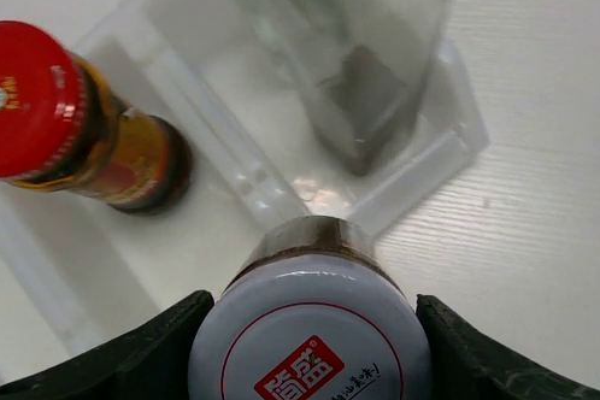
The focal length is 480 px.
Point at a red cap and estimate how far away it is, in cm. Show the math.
Position in the image: (19, 83)
Opposite edges: (21, 23), (21, 176)
Span in pixels = 176 - 23 = 153 px
True span ≈ 6.2 cm
Depth = focal length · true span / span in pixels = 480 · 6.2 / 153 = 19.5 cm
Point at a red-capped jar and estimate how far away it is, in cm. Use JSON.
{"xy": [43, 125], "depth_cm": 18.7}
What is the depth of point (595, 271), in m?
0.296
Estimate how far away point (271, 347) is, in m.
0.105
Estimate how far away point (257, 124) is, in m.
0.317
